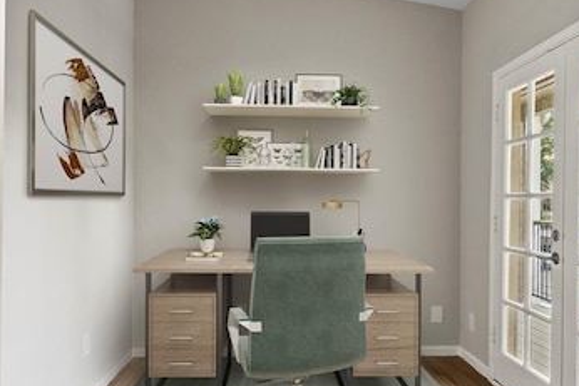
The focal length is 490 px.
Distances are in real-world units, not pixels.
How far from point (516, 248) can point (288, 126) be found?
67.1 inches

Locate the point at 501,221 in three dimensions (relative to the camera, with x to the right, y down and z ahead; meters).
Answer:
(1.34, 0.19, 3.11)

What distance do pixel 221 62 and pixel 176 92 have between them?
390 millimetres

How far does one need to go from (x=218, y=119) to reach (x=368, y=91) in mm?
1110

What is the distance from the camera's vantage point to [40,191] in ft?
6.71

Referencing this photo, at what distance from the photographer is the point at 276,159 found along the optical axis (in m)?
3.41

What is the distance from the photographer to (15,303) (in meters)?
1.86

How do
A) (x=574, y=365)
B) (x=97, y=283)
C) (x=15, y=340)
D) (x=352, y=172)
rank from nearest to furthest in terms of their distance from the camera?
(x=15, y=340) < (x=574, y=365) < (x=97, y=283) < (x=352, y=172)

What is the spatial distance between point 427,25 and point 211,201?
2.03 meters

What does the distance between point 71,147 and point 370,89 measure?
2.14 metres

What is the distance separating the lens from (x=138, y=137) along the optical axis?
3.51 m

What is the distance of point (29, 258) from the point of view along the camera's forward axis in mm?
1972

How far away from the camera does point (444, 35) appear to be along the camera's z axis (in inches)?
145

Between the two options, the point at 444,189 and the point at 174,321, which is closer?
the point at 174,321

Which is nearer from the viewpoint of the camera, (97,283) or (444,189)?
(97,283)

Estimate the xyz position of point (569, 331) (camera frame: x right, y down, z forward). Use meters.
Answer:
(1.36, 0.68, 2.35)

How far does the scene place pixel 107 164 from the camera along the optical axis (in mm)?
2853

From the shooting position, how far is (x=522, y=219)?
2.85 m

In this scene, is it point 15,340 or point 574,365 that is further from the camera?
point 574,365

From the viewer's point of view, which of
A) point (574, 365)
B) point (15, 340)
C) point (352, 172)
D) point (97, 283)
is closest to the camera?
point (15, 340)

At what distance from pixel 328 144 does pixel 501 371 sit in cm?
188

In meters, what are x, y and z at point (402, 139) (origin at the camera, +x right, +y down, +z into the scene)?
(0.82, -0.38, 3.62)

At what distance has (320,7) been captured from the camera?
3633 millimetres
